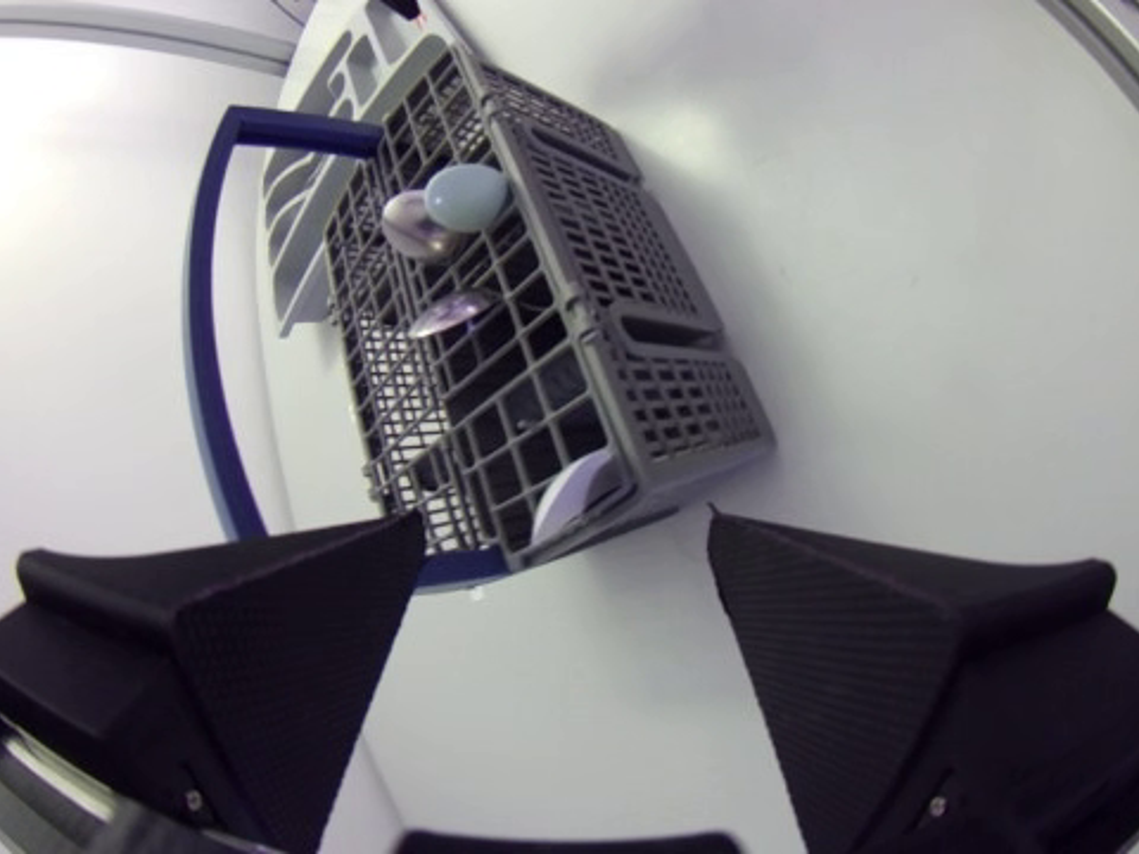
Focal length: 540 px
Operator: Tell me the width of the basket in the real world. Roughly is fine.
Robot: That'd be about 18 centimeters.
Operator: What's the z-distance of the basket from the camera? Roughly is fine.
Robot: Approximately 16 centimeters.
